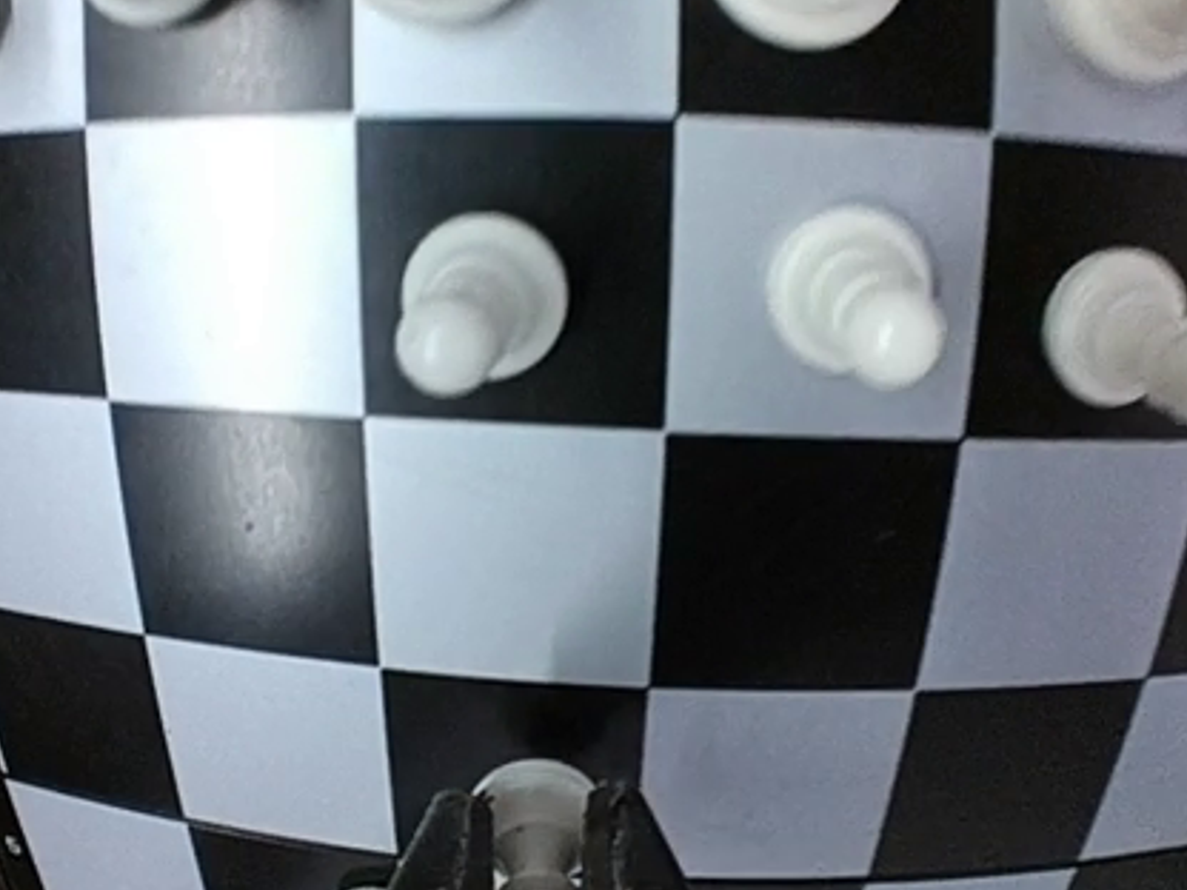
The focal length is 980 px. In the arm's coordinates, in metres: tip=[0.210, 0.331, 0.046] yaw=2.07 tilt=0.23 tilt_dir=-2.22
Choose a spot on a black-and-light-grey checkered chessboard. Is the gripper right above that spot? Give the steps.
Black-and-light-grey checkered chessboard: at (1011, 700)
Where the gripper would land: (550, 736)
Offset right in the picture ≈ 0.056 m
Offset up in the picture ≈ 0.005 m
Picture right, in the arm's axes = (cos(yaw), sin(yaw)) = (cos(2.07), sin(2.07)) = (-0.479, 0.878)
Picture up, in the arm's axes = (-sin(yaw), cos(yaw)) = (-0.878, -0.479)
Move = offset right * picture right + offset up * picture up = 0.056 * (-0.479, 0.878) + 0.005 * (-0.878, -0.479) = (-0.031, 0.047) m
New position = tip + move = (0.210, 0.331) + (-0.031, 0.047) = (0.179, 0.378) m
Distance to move = sqrt((-0.031)^2 + 0.047^2) = 0.056 m
Lined up (within 0.02 m)? 0.056 >= 0.02, so no
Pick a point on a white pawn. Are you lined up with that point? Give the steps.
White pawn: at (1125, 343)
Where the gripper would land: (550, 736)
Offset right in the picture ≈ 0.056 m
Offset up in the picture ≈ 0.053 m
Picture right, in the arm's axes = (cos(yaw), sin(yaw)) = (cos(2.07), sin(2.07)) = (-0.479, 0.878)
Picture up, in the arm's axes = (-sin(yaw), cos(yaw)) = (-0.878, -0.479)
Move = offset right * picture right + offset up * picture up = 0.056 * (-0.479, 0.878) + 0.053 * (-0.878, -0.479) = (-0.073, 0.024) m
New position = tip + move = (0.210, 0.331) + (-0.073, 0.024) = (0.137, 0.355) m
Distance to move = sqrt((-0.073)^2 + 0.024^2) = 0.077 m
Lined up (within 0.02 m)? 0.077 >= 0.02, so no
